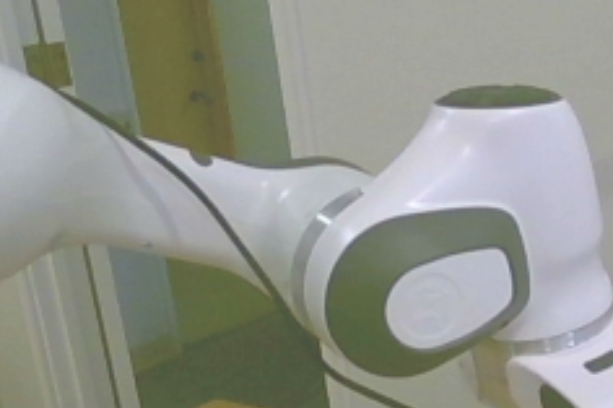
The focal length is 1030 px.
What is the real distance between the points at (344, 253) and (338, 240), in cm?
1.0
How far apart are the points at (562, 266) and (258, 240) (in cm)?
17.2
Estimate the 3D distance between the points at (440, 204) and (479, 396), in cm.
20.8
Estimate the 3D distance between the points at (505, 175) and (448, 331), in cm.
8.4
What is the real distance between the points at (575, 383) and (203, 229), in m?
0.22
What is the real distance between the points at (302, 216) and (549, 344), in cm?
15.0
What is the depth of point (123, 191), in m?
0.54
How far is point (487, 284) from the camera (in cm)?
50.9
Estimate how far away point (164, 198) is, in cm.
55.7
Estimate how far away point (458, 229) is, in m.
0.50
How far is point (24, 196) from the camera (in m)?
0.42
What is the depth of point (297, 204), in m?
0.57
